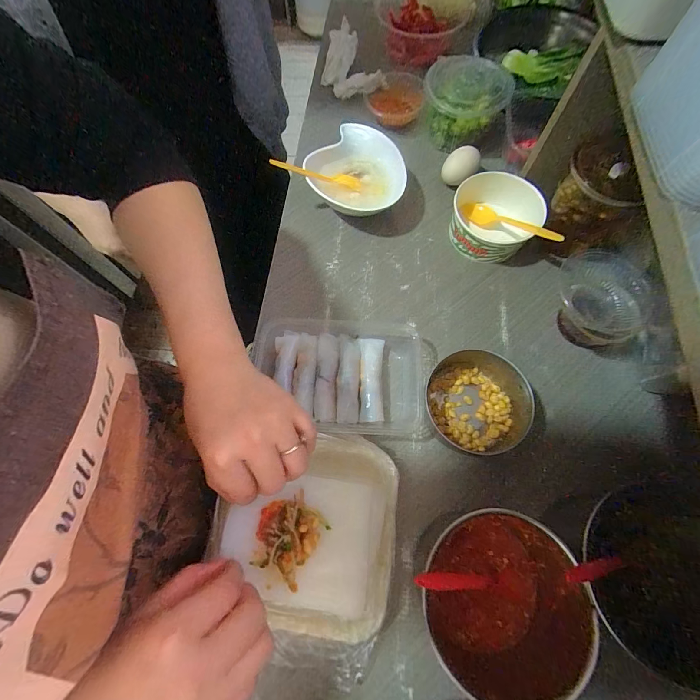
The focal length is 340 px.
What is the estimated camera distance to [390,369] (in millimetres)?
375

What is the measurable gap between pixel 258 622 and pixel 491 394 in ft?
0.926

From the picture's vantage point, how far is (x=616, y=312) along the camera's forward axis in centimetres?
35.5

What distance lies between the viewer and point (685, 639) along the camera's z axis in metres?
0.277

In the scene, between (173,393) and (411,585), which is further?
(173,393)

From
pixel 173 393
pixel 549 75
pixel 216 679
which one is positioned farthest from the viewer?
pixel 549 75

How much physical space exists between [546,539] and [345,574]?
158 mm

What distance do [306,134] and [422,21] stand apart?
267mm

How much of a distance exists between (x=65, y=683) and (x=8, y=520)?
0.311ft

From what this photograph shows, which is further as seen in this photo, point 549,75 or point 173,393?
point 549,75

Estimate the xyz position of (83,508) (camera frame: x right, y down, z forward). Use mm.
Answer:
(-137, 81, 174)

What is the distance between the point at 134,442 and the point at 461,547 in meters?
0.274

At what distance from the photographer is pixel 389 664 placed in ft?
0.932

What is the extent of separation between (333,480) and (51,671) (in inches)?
7.26

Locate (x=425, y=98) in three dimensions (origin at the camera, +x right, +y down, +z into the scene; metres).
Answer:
(0.106, -0.351, 0.473)

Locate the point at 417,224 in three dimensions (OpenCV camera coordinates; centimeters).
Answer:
(8.9, -16.4, 44.3)

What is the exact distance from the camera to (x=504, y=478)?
330 millimetres

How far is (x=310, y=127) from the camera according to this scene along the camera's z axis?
1.945 feet

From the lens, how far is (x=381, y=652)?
0.938 feet

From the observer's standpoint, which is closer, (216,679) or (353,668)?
(216,679)

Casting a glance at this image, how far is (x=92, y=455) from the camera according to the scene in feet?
0.576

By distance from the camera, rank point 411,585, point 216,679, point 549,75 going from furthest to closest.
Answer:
point 549,75 > point 411,585 > point 216,679

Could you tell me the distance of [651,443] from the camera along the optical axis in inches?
13.16
